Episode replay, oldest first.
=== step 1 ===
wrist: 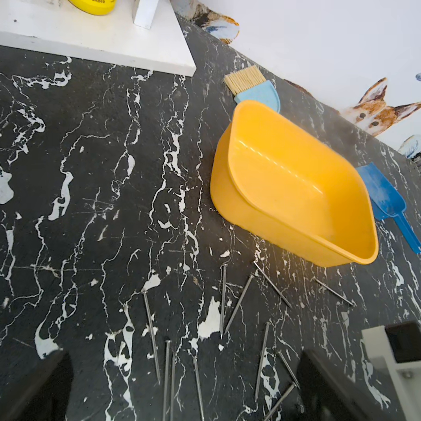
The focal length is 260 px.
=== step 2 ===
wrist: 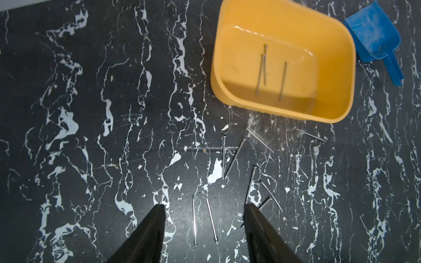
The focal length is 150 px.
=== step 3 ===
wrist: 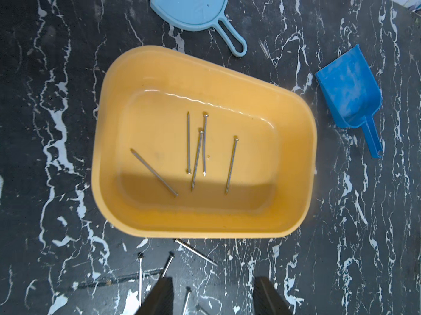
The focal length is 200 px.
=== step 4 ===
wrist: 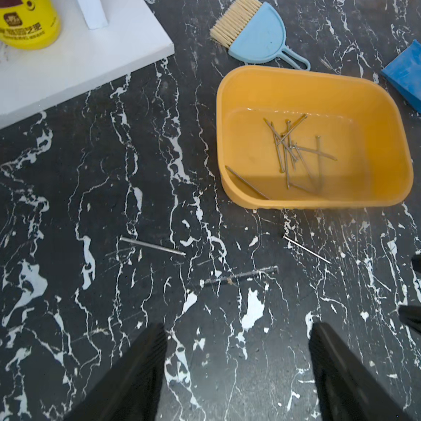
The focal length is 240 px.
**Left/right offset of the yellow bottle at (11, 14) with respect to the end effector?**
Left 23.4 centimeters.

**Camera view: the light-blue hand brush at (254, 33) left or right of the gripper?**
Right.

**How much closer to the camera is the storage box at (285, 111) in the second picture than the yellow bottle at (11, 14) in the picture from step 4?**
3.7 centimeters.

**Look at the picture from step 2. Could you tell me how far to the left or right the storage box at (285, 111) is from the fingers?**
Right 11.4 centimeters.

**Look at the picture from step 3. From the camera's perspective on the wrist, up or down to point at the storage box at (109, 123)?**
Up.

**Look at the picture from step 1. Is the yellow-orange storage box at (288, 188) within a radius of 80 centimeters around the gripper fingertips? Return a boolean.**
True

